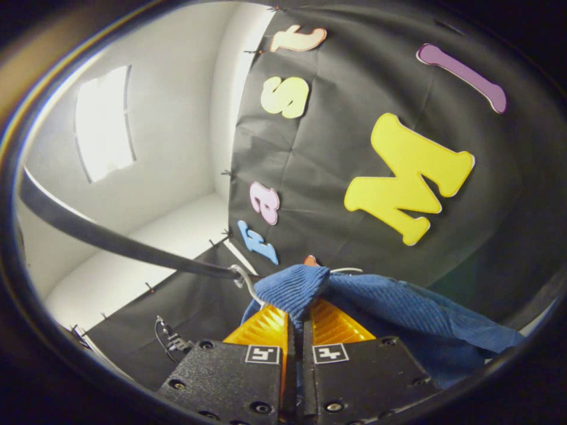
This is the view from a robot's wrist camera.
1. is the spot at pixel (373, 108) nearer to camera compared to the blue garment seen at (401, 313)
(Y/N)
N
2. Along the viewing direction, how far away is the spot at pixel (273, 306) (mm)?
112mm
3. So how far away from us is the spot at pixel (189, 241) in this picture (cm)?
180.4cm
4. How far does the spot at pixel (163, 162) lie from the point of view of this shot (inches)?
61.3in
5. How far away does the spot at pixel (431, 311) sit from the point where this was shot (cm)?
8.4cm
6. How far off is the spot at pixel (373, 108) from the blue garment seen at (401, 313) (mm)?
556mm
